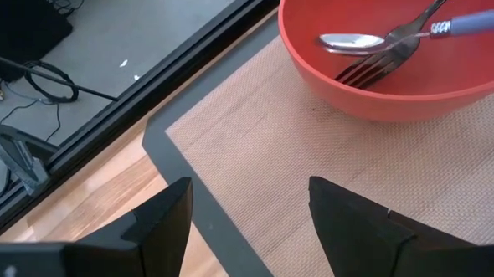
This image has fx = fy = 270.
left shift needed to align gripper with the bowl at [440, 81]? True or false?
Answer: False.
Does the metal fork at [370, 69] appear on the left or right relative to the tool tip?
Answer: Right.
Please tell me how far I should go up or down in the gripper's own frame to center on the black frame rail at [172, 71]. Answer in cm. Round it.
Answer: 3 cm up.
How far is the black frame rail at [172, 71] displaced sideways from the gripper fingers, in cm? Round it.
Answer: 7 cm left.
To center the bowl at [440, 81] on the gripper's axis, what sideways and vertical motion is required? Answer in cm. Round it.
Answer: 14 cm right, 3 cm up.
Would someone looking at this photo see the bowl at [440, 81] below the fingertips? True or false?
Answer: False.
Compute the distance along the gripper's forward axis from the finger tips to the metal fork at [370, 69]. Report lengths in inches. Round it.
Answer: Roughly 5 in.
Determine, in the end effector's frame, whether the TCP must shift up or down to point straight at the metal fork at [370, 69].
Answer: Up.
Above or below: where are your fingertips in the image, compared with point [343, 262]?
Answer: Above.
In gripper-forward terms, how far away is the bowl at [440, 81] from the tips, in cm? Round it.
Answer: Roughly 10 cm.
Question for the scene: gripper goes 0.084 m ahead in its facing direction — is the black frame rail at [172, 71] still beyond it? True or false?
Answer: True.
